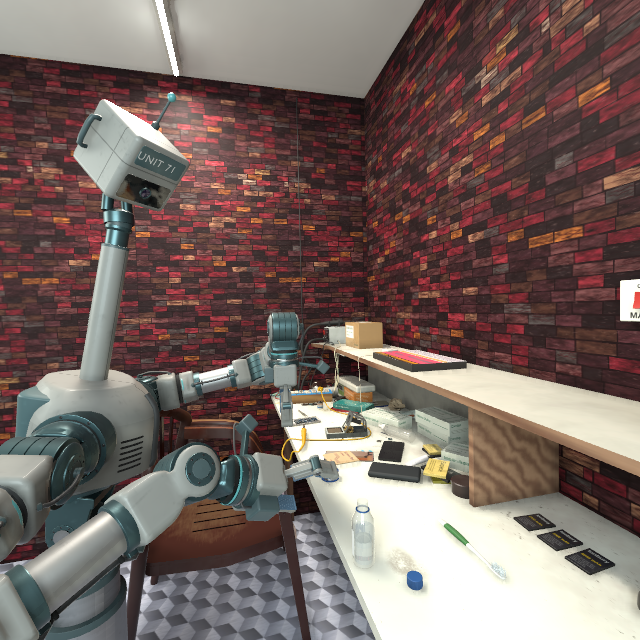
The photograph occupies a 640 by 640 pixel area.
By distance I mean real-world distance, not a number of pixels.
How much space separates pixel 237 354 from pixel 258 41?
1588mm

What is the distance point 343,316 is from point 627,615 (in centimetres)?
174.2

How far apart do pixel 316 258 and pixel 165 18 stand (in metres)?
1.28

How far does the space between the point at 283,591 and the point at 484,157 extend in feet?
6.35

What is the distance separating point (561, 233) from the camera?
915mm

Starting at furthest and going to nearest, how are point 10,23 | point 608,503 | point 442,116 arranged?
point 10,23, point 442,116, point 608,503

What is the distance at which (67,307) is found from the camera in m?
1.84

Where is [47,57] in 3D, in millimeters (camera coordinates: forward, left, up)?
(1780, 1365, 1315)

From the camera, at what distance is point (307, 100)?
2113 mm

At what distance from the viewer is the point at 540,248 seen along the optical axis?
38.52 inches

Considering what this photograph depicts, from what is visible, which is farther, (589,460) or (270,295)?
(270,295)

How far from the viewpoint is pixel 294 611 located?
4.863 ft

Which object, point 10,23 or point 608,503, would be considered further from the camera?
point 10,23

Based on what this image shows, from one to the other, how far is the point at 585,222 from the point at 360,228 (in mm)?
1454

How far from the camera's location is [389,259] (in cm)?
191.4

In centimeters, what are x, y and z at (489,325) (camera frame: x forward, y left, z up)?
(118.3, -56.4, -1.8)

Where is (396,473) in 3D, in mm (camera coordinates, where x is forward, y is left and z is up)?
(1031, -222, -446)

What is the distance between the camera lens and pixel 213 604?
1527 millimetres

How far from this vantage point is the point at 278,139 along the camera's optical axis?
2078 mm

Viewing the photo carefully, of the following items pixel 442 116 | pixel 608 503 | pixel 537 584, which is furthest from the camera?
pixel 442 116

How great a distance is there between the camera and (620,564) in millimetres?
679

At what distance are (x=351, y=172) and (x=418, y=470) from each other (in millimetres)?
1773

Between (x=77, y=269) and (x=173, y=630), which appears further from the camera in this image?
(x=77, y=269)
